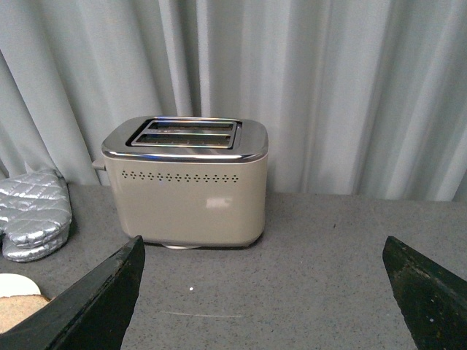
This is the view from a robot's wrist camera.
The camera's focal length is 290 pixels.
Query: Does the end effector have to travel left to line up with the toaster seen at (187,175)?
Result: Yes
Query: right of the claw: the bread slice seen at (17,308)?
Result: No
Query: how far till the fingertips are even with the toaster seen at (187,175)
Reply in plain English.
Result: 28.2 cm ahead.
